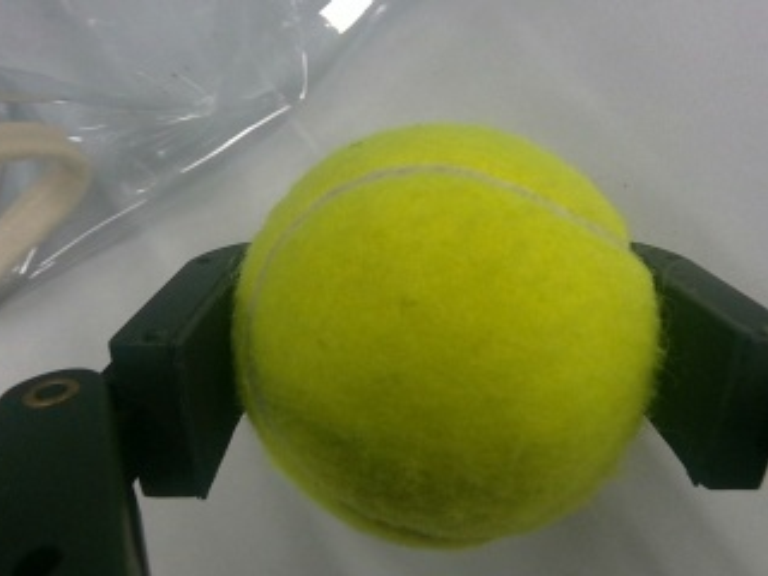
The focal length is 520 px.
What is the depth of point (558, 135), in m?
0.131
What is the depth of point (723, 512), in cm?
11.1
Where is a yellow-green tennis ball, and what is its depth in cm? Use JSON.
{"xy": [447, 315], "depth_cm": 6.9}
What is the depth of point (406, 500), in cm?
7.2
